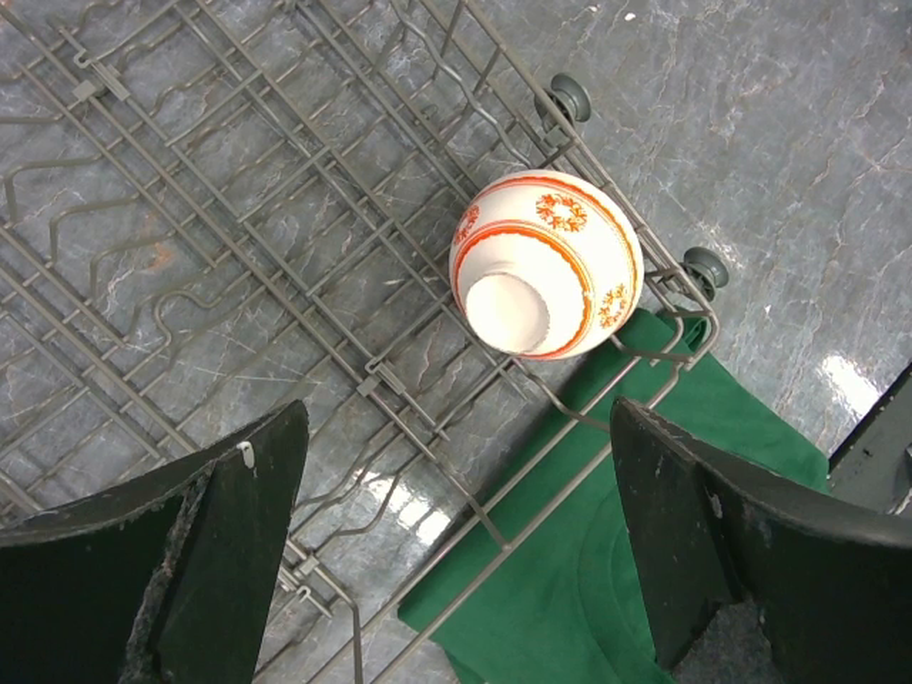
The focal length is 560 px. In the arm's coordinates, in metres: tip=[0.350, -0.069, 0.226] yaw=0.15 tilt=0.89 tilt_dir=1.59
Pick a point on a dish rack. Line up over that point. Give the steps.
Dish rack: at (242, 181)
Spot straight below the gripper: (407, 374)
Gap right in the picture ≈ -0.100 m
Gap up in the picture ≈ 0.119 m
Picture right, in the arm's axes = (cos(yaw), sin(yaw)) = (cos(0.15), sin(0.15)) = (0.989, 0.149)
Picture up, in the arm's axes = (-sin(yaw), cos(yaw)) = (-0.149, 0.989)
Move = gap right · picture right + gap up · picture up = -0.100 · (0.989, 0.149) + 0.119 · (-0.149, 0.989) = (-0.117, 0.103) m
Goal = tip + move = (0.350, -0.069) + (-0.117, 0.103) = (0.233, 0.034) m
Length of the move = √((-0.117)² + 0.103²) = 0.156 m
Already lined up (within 0.02 m)? 0.156 ≥ 0.02, so no
